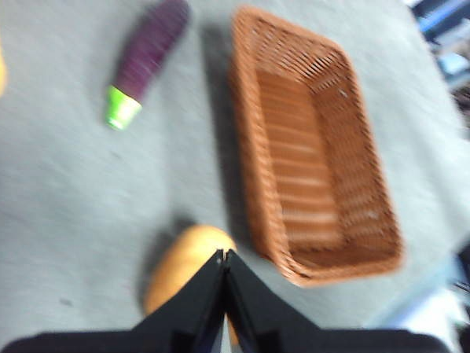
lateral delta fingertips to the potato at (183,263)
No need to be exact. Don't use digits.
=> Three centimetres to the left
